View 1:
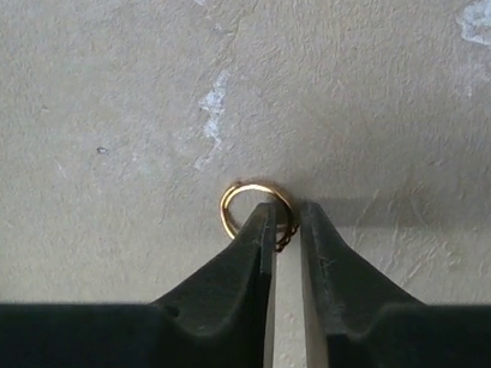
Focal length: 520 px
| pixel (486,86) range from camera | 125 millimetres |
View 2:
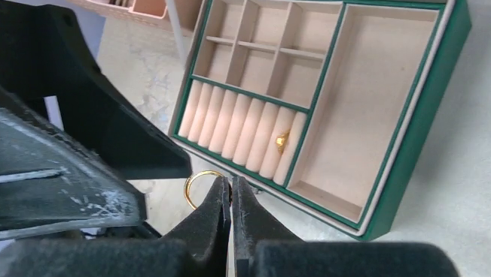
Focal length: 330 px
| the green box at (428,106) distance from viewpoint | 227 millimetres |
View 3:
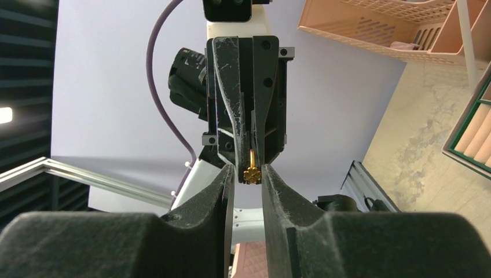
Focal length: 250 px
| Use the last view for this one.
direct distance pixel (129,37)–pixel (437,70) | 718 millimetres |
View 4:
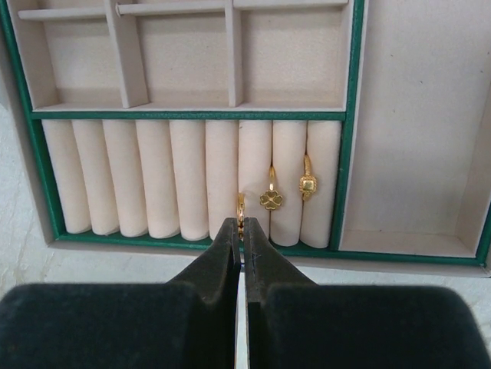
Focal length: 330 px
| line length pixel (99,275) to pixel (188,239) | 132 millimetres |
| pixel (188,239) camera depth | 172 millimetres |
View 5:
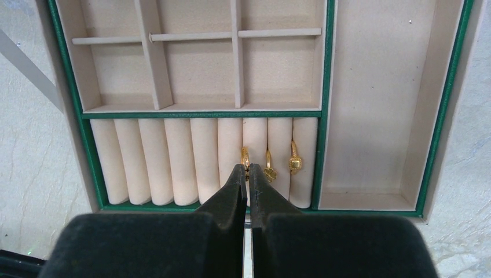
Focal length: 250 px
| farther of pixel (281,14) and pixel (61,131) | pixel (61,131) |
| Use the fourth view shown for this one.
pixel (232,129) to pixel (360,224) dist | 81 millimetres |
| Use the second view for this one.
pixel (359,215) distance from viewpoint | 233 millimetres |
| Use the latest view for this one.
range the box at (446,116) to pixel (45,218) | 353 millimetres |
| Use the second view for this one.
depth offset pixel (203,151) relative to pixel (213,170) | -65 millimetres |
